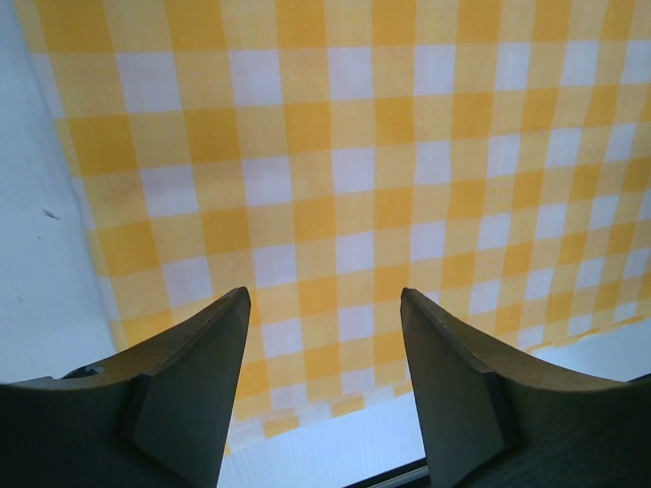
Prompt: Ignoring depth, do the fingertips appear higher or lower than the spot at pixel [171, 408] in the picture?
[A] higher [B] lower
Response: A

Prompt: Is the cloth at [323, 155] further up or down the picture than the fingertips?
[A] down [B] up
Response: B

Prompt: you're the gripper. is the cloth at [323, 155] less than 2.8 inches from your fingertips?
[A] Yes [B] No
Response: B

